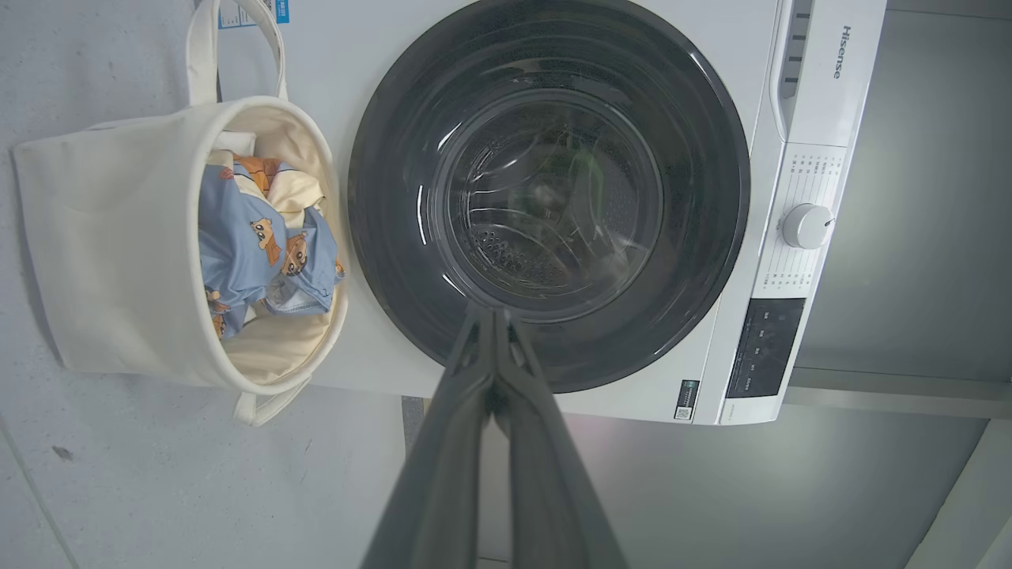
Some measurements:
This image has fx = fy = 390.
Q1. Next, the distance between the door and the clothes. Answer in millimeters. No need to be exact.
A1. 340

Q2. Give your best guess for how wide the white knob is. Answer in millimeters. No need to be exact.
A2. 52

Q3. Which is closer: the basket, the white knob?
A3. basket

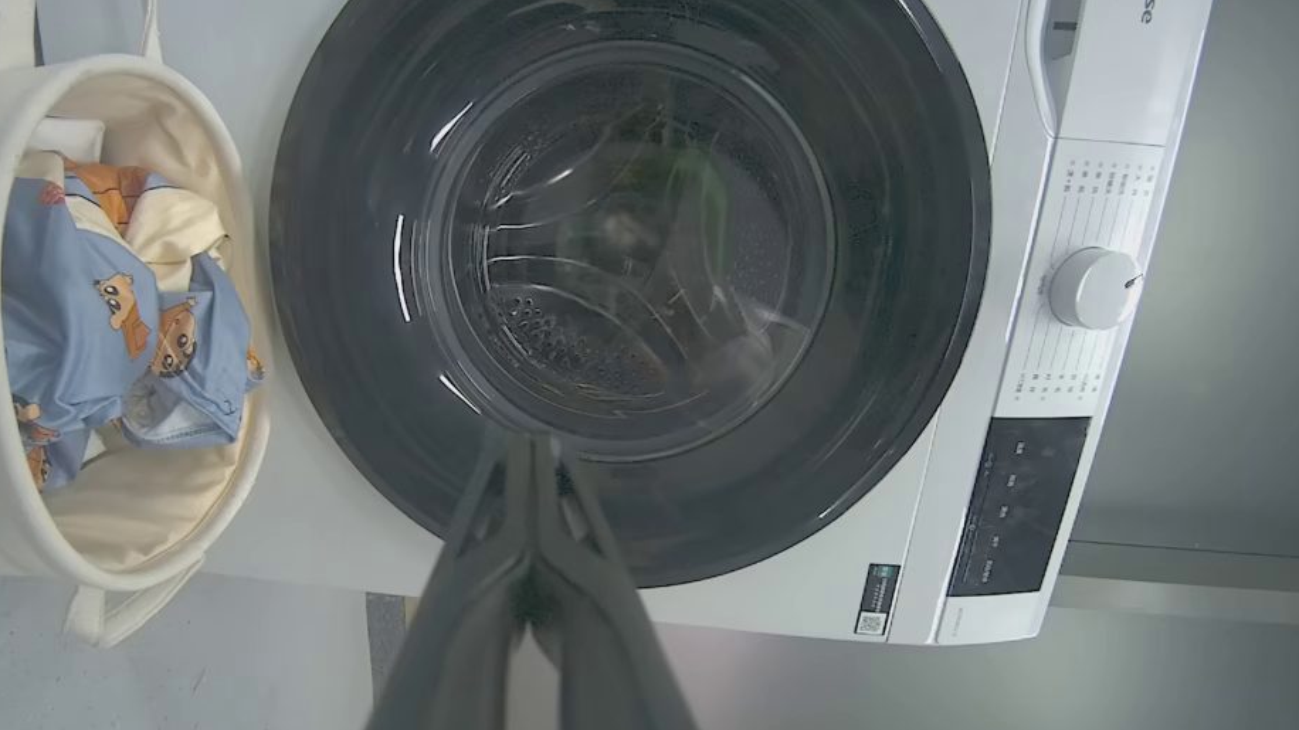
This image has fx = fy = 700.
Q4. Next, the distance between the white washing machine and the blue bear-print clothes. Answer in millimeters. No need to be exact.
A4. 619

Q5. Which is closer: the white washing machine, the blue bear-print clothes?
A5. blue bear-print clothes

